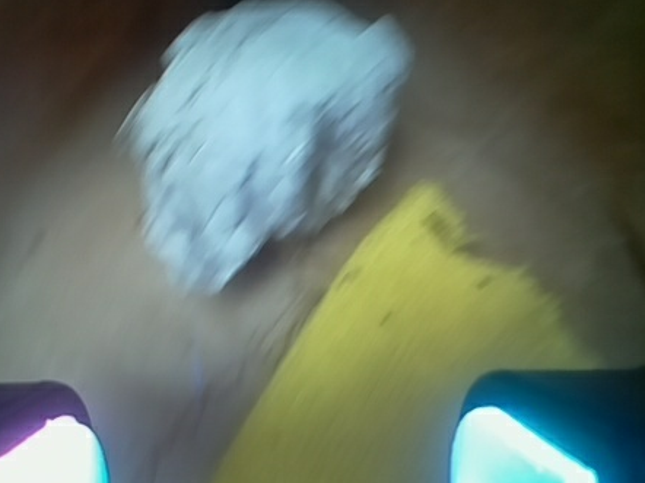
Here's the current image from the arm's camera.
**Need the closer of the spot at pixel [225, 178] and the spot at pixel [419, 350] to the camera.
A: the spot at pixel [225, 178] B: the spot at pixel [419, 350]**
A

**If I'm looking through this camera, how far away is the spot at pixel [139, 326]?
A: 22 cm B: 12 cm**
B

**How far is the spot at pixel [225, 178] away from the spot at pixel [44, 172]?
A: 5 cm B: 7 cm**
B

**In this picture, how far from the camera is the spot at pixel [504, 181]?
A: 13 cm B: 8 cm**
A

**Give me the depth of the spot at pixel [110, 423].
A: 4 cm B: 7 cm C: 11 cm**
C

**At what distance from the camera does the spot at pixel [5, 365] appear?
A: 21 cm B: 11 cm**
B

**What's the camera's distance to the spot at pixel [44, 172]?
A: 18 cm B: 13 cm**
B

